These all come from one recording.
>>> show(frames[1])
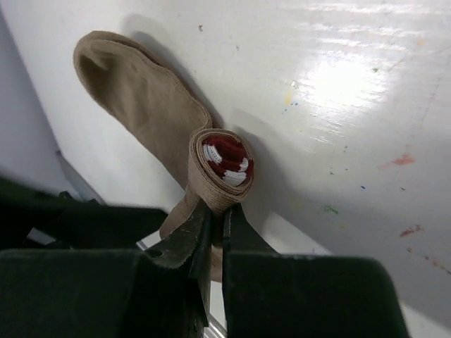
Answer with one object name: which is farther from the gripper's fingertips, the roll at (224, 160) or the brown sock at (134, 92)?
brown sock
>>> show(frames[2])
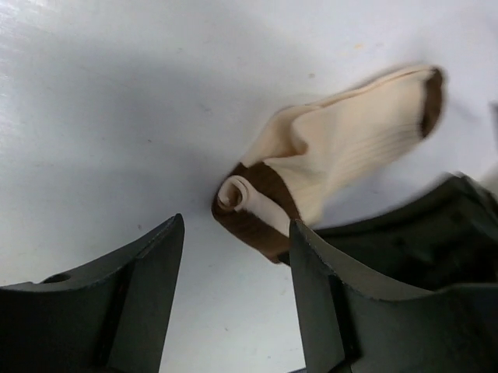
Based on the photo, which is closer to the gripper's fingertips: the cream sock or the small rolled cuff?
small rolled cuff
